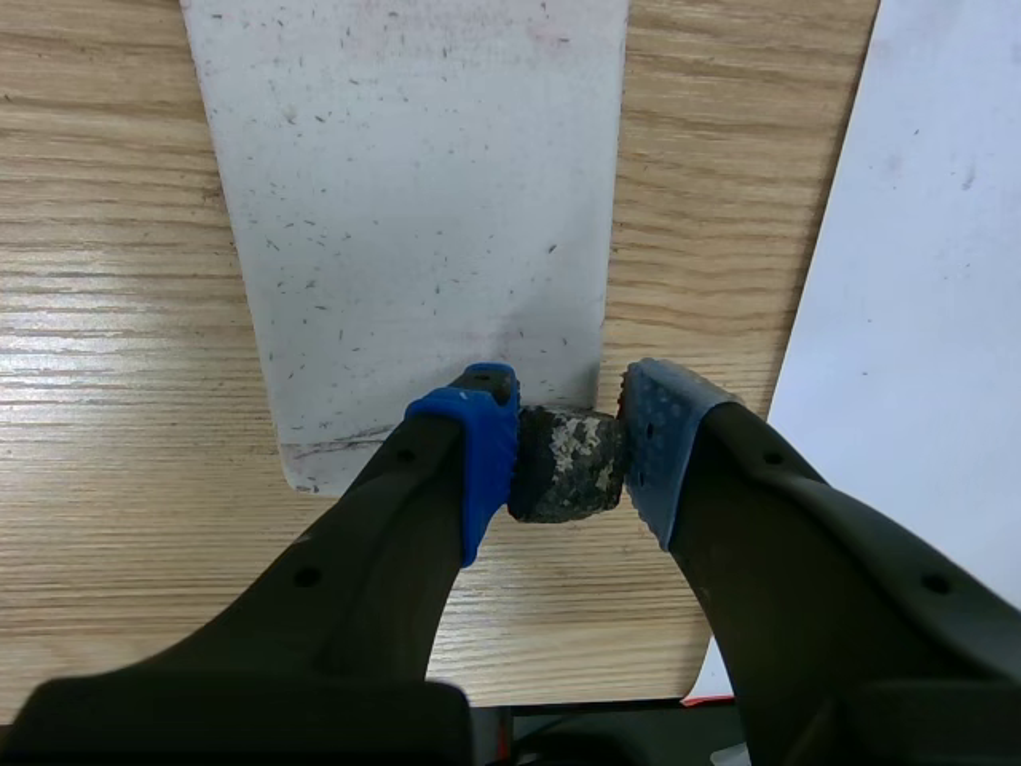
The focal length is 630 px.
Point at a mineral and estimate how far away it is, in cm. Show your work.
Location: (562, 463)
Opposite edges: (517, 462), (623, 474)
Apparent span = sqrt((623 - 517)^2 + (474 - 462)^2) = 107 px
Actual span ≈ 2.2 cm
Distance from the camera = focal length * actual span / apparent span = 630 * 2.2 / 107 = 13.0 cm
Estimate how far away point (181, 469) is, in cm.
13.3
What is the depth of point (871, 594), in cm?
7.4
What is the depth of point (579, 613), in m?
0.16
